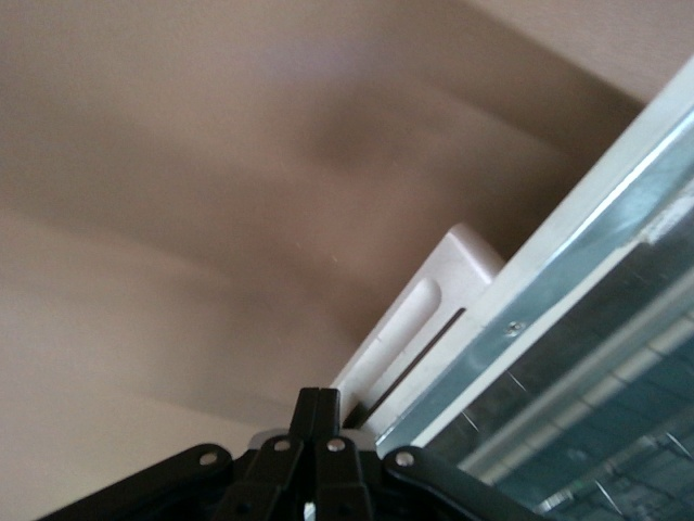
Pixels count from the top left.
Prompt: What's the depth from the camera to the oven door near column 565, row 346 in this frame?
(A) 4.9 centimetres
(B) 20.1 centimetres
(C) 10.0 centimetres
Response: (B)

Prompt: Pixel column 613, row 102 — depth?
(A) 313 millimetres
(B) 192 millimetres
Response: (B)

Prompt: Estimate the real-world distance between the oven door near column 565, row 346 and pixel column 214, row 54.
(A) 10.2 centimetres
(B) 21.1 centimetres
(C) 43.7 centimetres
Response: (B)

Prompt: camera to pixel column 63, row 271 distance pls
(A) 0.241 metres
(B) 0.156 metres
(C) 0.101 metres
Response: (A)

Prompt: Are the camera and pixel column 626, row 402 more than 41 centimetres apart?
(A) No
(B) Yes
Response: (A)

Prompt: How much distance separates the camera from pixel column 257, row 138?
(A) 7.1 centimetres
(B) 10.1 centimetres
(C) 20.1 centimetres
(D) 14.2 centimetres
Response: (C)

